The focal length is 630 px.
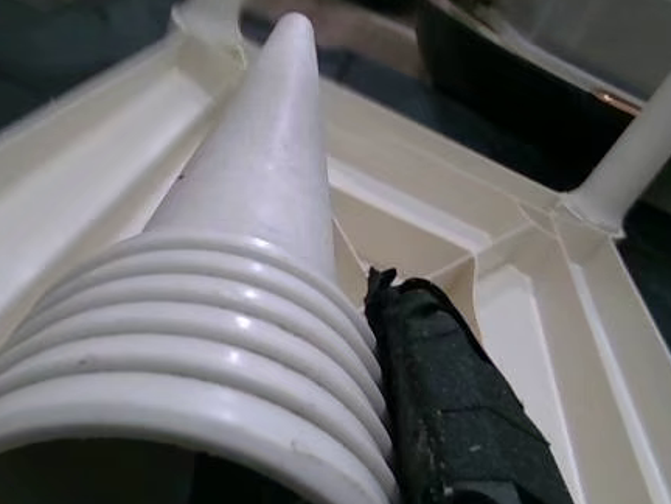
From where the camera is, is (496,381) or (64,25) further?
(64,25)

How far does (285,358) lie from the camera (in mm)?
61

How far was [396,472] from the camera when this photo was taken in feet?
0.213

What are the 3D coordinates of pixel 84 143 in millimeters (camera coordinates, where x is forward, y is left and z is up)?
(283, 116, 50)

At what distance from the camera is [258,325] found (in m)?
0.062

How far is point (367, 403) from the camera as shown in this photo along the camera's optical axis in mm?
66

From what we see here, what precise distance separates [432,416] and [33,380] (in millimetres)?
38

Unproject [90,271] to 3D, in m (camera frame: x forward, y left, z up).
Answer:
(0.068, 0.027, -0.002)

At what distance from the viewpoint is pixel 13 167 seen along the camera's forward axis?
0.236 meters

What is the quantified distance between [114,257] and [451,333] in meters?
0.041

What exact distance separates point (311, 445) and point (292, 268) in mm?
22

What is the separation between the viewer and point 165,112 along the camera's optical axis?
13.79 inches

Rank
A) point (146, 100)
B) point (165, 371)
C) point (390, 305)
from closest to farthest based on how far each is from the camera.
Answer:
point (165, 371) < point (390, 305) < point (146, 100)

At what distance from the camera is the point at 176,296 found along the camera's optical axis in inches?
2.47

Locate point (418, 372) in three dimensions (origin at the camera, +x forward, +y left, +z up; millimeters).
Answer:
(70, -9, -13)

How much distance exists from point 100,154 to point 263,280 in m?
0.241

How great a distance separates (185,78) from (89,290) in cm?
36.2

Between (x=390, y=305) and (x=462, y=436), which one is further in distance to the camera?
(x=390, y=305)

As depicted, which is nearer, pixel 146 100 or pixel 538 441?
pixel 538 441

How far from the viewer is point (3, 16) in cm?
40.9

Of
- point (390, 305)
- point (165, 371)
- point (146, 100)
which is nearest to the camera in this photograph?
point (165, 371)

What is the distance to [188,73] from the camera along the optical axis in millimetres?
409
